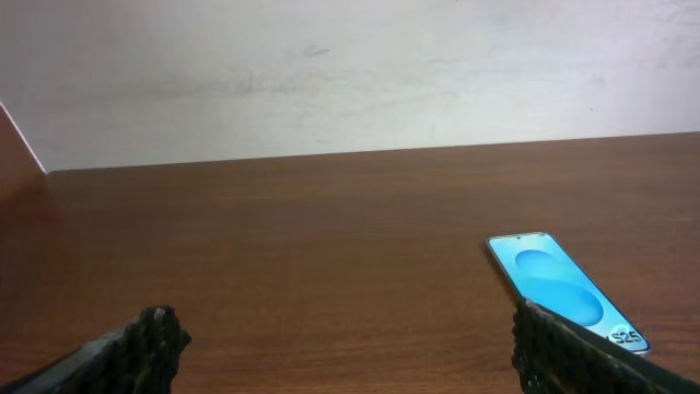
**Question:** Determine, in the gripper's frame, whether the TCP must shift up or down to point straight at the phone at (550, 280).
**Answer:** Move down.

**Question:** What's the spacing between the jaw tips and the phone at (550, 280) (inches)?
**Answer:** My estimate: 11.8 in.

